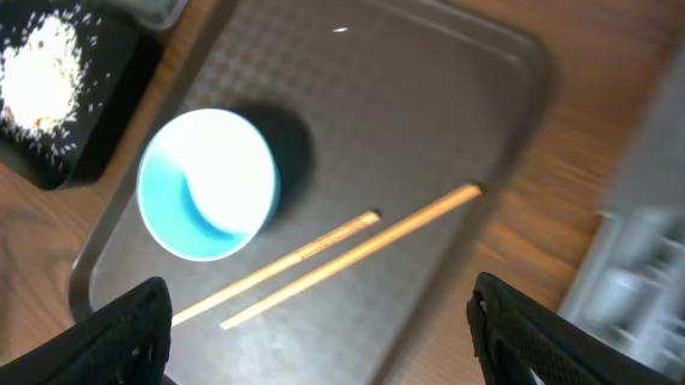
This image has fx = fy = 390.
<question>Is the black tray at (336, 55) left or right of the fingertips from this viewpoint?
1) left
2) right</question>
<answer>2</answer>
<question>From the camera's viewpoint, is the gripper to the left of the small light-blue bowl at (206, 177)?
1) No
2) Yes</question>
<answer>1</answer>
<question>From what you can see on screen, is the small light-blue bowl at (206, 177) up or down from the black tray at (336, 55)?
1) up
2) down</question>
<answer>2</answer>
